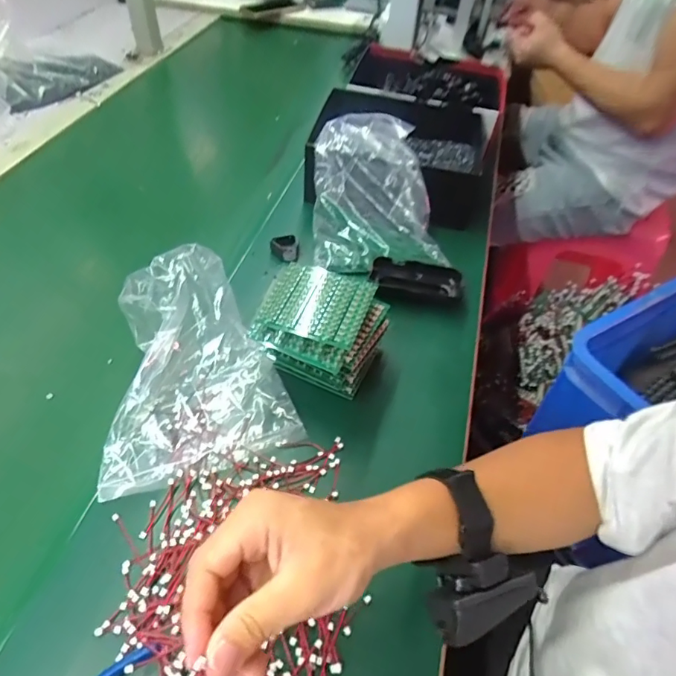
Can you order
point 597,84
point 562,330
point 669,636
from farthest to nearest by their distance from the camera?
point 597,84
point 562,330
point 669,636

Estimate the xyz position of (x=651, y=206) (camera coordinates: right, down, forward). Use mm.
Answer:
(735, -308, 1136)

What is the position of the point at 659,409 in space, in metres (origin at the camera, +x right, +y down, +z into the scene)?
(0.238, 0.053, 0.358)

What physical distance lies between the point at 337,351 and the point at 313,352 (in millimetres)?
21

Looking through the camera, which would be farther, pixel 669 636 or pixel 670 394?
pixel 670 394

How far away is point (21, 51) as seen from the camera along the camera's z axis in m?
0.872

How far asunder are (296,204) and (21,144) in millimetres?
453

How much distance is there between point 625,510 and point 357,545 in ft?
0.674

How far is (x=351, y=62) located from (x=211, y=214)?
643mm

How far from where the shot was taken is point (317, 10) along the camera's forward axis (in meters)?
1.156

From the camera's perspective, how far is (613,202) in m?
1.093

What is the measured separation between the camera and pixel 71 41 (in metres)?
1.125

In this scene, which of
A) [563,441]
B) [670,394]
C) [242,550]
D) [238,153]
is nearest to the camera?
[242,550]

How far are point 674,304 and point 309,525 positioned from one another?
0.783 meters

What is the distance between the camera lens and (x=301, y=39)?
1.183 m

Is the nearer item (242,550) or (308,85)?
(242,550)

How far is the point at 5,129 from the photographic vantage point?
79.5 centimetres

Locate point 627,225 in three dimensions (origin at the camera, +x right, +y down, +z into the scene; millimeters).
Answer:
(703, -272, 1177)

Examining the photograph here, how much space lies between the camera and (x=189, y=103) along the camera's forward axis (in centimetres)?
150.4

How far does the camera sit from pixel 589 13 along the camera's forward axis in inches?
54.34

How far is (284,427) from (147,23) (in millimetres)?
947

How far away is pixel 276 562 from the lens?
9.94 inches
